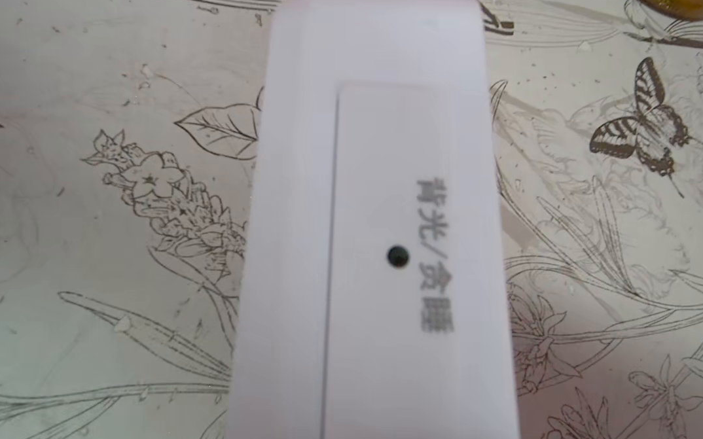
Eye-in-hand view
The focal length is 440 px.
<question>What's the distance from my viewpoint to point x=152, y=110?</question>
<answer>19.1 centimeters</answer>
<question>What's the distance from my viewpoint to point x=31, y=271?</question>
<answer>16.3 centimeters</answer>
<question>What's the distance from my viewpoint to point x=167, y=218?</question>
<answer>18.1 centimeters</answer>
<question>What's the distance from my viewpoint to point x=674, y=80?</question>
<answer>28.3 centimeters</answer>
<question>What's the distance from my viewpoint to point x=126, y=425?</question>
<answer>15.7 centimeters</answer>
